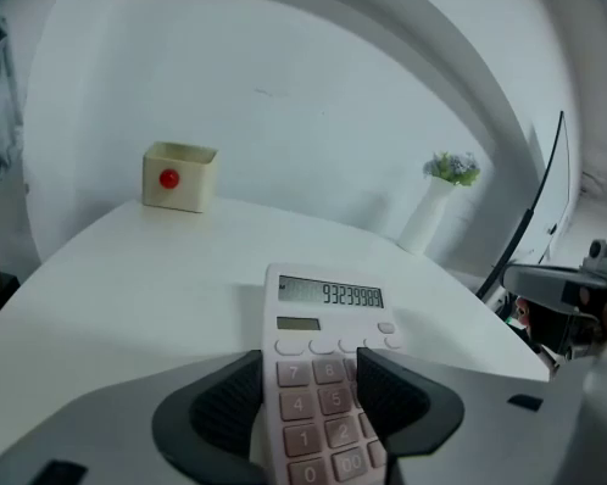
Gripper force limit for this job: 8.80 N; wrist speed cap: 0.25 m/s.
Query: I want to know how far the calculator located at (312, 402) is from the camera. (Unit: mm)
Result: 85mm.
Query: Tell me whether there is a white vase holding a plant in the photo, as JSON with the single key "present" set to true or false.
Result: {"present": true}
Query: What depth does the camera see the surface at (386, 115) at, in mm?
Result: 504mm.
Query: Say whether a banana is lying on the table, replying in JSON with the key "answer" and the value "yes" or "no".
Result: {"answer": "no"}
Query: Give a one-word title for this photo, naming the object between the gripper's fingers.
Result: Calculator
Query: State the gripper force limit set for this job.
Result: 8.80 N
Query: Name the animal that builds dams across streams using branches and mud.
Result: The beaver
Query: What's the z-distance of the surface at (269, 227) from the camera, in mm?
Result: 354mm.
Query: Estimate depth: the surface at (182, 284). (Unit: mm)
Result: 164mm.
